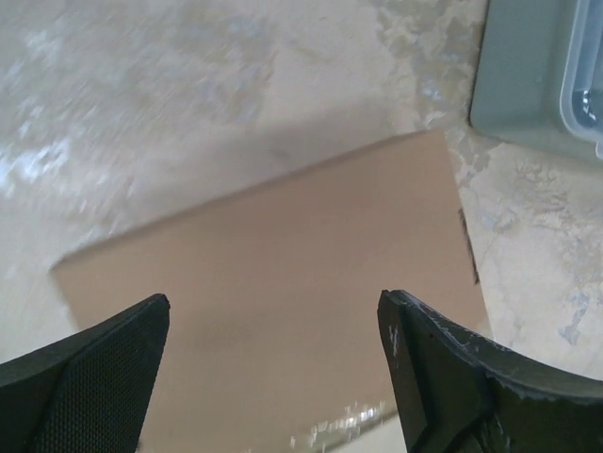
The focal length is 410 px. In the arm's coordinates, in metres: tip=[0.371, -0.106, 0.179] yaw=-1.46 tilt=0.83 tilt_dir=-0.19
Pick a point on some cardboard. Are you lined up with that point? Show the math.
Cardboard: at (271, 264)
Where the gripper would land if lowered vertically: (236, 260)
Offset right in the picture ≈ 0.022 m
Offset up in the picture ≈ -0.003 m
Picture right, in the arm's axes = (cos(yaw), sin(yaw)) = (cos(-1.46), sin(-1.46)) = (0.111, -0.994)
Picture up, in the arm's axes = (-sin(yaw), cos(yaw)) = (0.994, 0.111)
Move = offset right × picture right + offset up × picture up = 0.022 × (0.111, -0.994) + (-0.003) × (0.994, 0.111) = (-0.001, -0.022) m
Target = tip + move = (0.371, -0.106) + (-0.001, -0.022) = (0.370, -0.128) m
Length of the move = √((-0.001)² + (-0.022)²) = 0.022 m
Lined up (within 0.02 m)? 0.022 ≥ 0.02, so no
